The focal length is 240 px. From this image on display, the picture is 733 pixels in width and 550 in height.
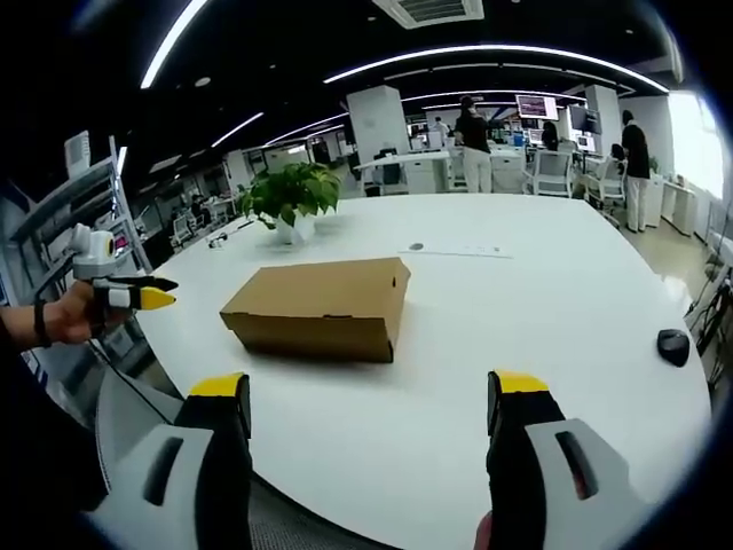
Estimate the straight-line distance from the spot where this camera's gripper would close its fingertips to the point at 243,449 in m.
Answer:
0.09

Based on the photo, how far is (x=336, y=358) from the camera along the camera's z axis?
351 mm

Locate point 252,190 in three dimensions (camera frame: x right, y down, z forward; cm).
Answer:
(-39.1, -27.2, 72.4)

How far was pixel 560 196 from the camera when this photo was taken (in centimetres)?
185.5

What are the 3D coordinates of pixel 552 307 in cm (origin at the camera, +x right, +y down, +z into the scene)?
(32.3, 6.5, 32.8)

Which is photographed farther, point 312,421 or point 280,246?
point 280,246

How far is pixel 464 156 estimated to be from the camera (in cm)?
237.9

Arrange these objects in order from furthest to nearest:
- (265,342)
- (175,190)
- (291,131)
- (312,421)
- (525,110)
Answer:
(291,131)
(175,190)
(525,110)
(265,342)
(312,421)

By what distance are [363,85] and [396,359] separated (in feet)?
19.62

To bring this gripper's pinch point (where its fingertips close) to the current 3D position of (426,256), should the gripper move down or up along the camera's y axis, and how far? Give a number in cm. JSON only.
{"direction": "up", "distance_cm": 9.1}

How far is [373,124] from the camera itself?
16.211 feet

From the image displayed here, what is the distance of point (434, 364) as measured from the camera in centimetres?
30.7

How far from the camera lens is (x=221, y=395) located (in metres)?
0.08

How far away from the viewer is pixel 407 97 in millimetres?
5059

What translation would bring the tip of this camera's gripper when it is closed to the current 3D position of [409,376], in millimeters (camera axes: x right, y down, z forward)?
(45, 87, 173)

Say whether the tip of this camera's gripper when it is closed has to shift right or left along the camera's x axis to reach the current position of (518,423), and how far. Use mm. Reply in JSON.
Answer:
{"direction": "right", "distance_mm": 39}

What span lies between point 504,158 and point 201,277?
3.04 metres

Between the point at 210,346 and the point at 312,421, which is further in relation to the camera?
the point at 210,346

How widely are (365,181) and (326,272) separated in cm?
476.2

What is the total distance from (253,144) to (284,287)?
6595 millimetres

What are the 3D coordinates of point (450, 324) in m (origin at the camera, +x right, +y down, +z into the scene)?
(0.134, 0.087, 0.367)

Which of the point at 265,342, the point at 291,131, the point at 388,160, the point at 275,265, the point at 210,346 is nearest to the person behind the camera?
the point at 265,342

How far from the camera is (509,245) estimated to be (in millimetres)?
535

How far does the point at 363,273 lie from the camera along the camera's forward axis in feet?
1.25

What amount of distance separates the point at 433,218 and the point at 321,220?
50.8cm

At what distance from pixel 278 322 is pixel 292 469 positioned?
20.8 centimetres

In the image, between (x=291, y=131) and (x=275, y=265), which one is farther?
(x=291, y=131)
